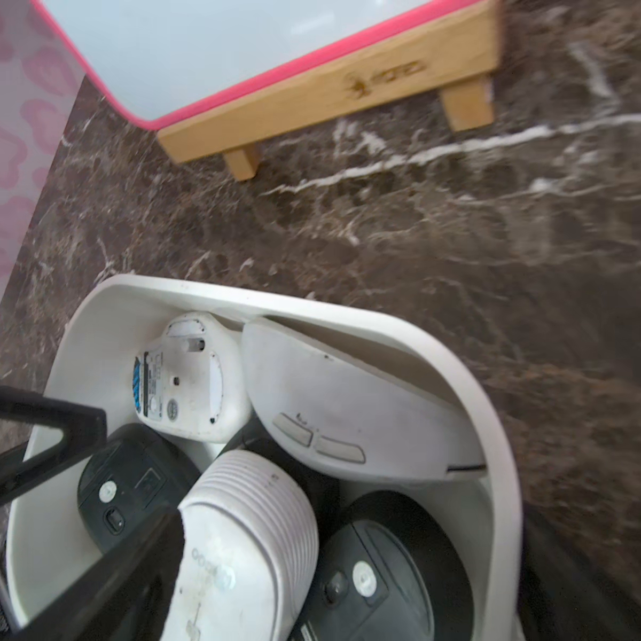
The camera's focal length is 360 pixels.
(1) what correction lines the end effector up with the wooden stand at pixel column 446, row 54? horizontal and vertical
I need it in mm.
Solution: 40 to the right, 111 up
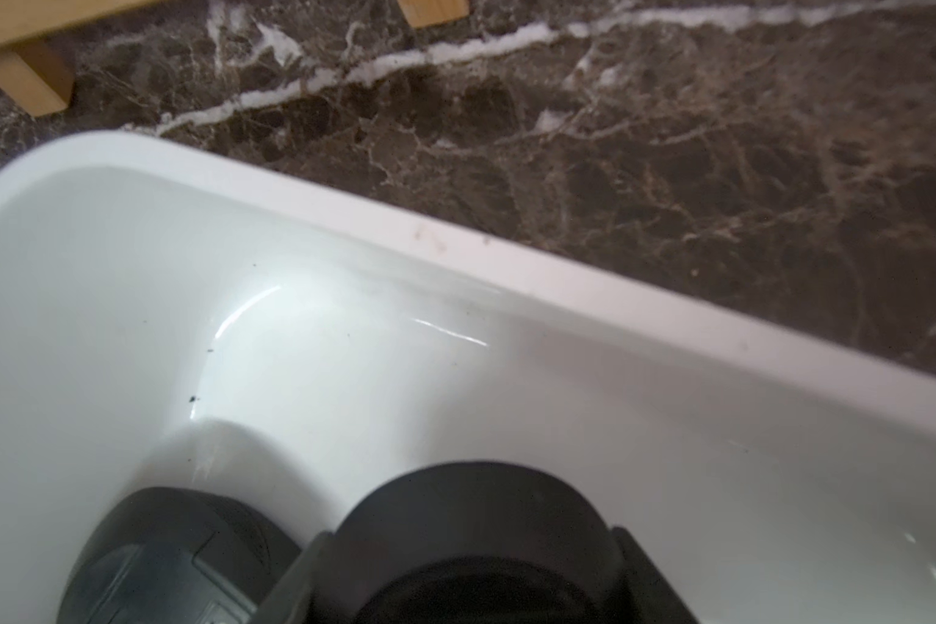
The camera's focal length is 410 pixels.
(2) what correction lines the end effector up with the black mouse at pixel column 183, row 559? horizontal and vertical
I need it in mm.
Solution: 74 to the left, 12 down
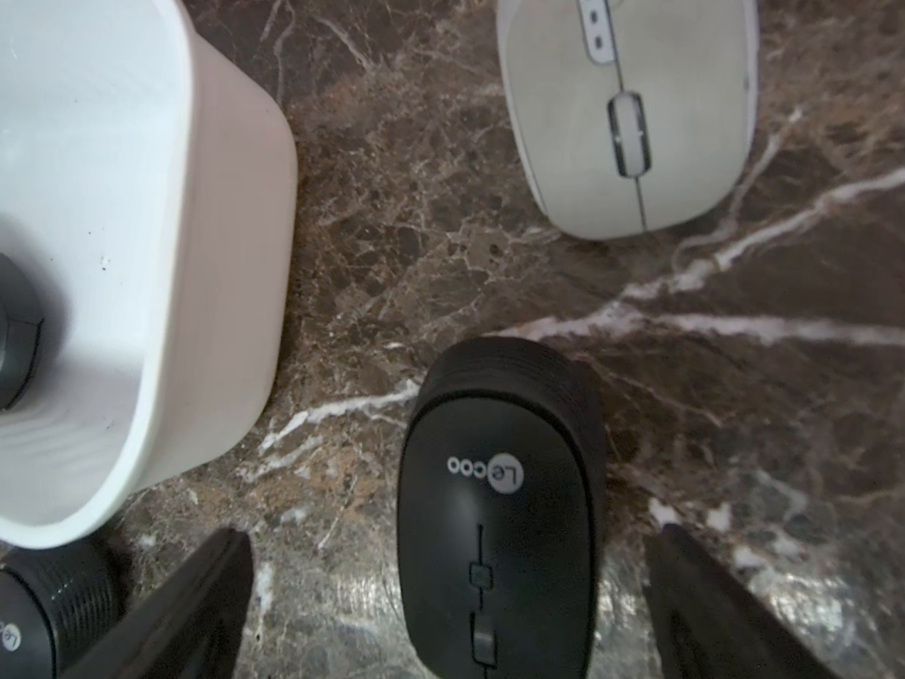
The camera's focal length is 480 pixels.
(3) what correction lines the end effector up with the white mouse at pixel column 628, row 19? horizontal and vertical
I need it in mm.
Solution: 44 to the right, 89 up
